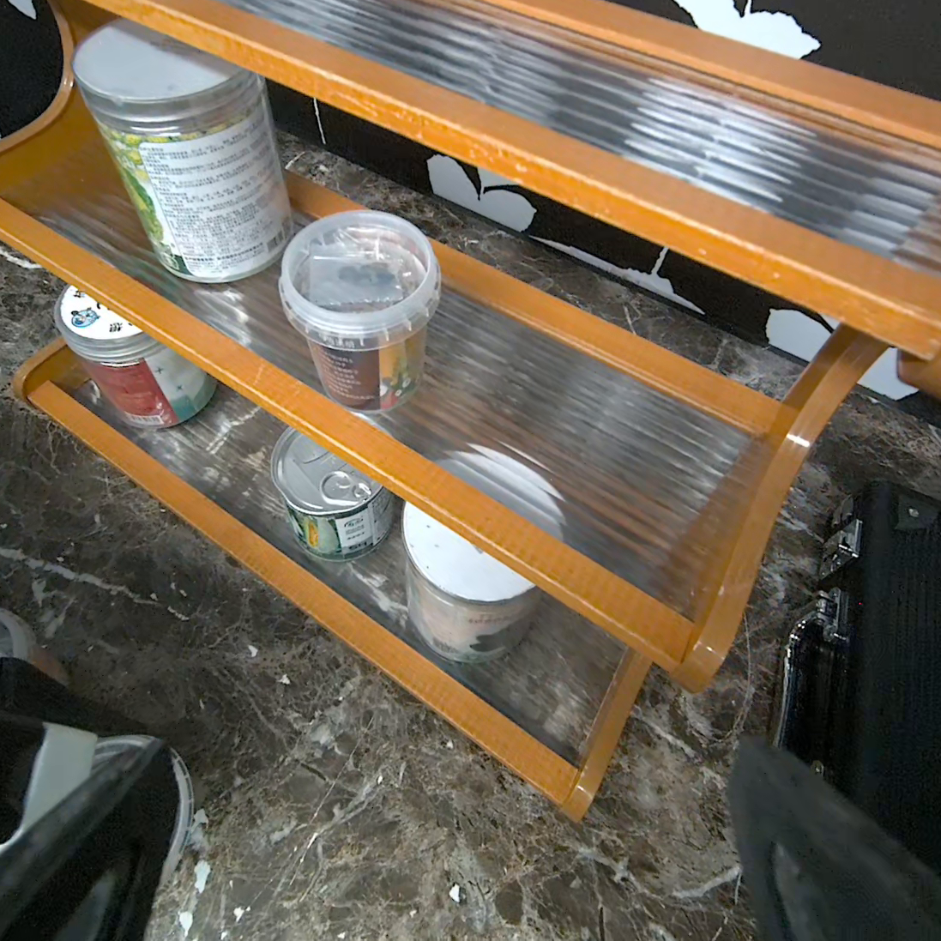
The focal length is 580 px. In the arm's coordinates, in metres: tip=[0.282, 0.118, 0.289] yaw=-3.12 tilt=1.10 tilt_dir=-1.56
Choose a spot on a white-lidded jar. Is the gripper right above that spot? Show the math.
White-lidded jar: at (180, 110)
Going straight down, the gripper lands at: (432, 862)
Gap right in the image ~ -0.120 m
Gap up in the image ~ 0.246 m
Image right, in the arm's axes = (cos(yaw), sin(yaw)) = (cos(-3.12), sin(-3.12)) = (-1.000, -0.022)
Image up, in the arm's axes = (-sin(yaw), cos(yaw)) = (0.022, -1.000)
Move = gap right * image right + gap up * image up = -0.120 * (-1.000, -0.022) + 0.246 * (0.022, -1.000) = (0.125, -0.243) m
New position = tip + move = (0.282, 0.118) + (0.125, -0.243) = (0.407, -0.125) m
Length of the move = sqrt(0.125**2 + (-0.243)**2) = 0.273 m
Lined up (within 0.02 m)? 0.273 >= 0.02, so no
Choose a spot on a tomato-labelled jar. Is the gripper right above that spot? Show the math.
Tomato-labelled jar: at (157, 389)
Going straight down, the gripper lands at: (432, 862)
Gap right in the image ~ -0.203 m
Gap up in the image ~ 0.257 m
Image right, in the arm's axes = (cos(yaw), sin(yaw)) = (cos(-3.12), sin(-3.12)) = (-1.000, -0.022)
Image up, in the arm's axes = (-sin(yaw), cos(yaw)) = (0.022, -1.000)
Move = gap right * image right + gap up * image up = -0.203 * (-1.000, -0.022) + 0.257 * (0.022, -1.000) = (0.209, -0.253) m
New position = tip + move = (0.282, 0.118) + (0.209, -0.253) = (0.491, -0.135) m
Length of the move = sqrt(0.209**2 + (-0.253)**2) = 0.328 m
Lined up (within 0.02 m)? 0.328 >= 0.02, so no
